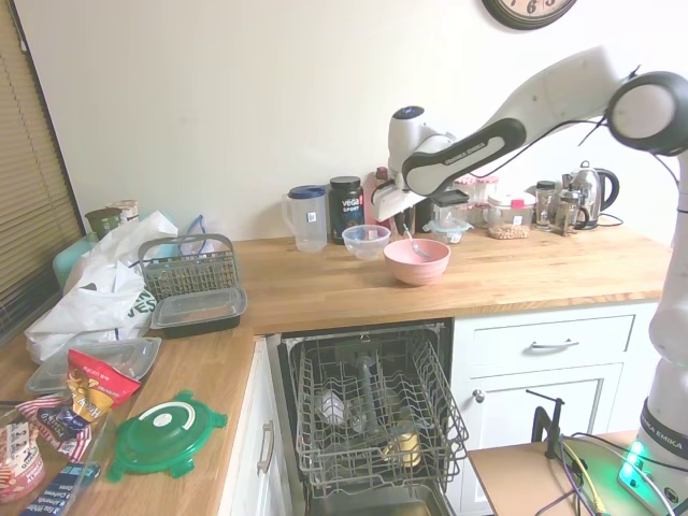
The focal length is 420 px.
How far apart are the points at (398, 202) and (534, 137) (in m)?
0.365
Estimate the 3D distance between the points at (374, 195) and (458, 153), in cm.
25.2
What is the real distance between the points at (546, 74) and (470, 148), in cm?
16.5
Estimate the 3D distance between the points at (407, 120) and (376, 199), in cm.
19.7
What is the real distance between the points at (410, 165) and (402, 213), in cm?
24.2
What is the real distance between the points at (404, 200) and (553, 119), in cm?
39.9
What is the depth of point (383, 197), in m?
0.995
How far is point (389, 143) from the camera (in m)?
0.946
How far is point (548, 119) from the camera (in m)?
0.718
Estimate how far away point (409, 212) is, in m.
1.097
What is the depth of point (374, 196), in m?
0.994
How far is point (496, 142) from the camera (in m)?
0.751
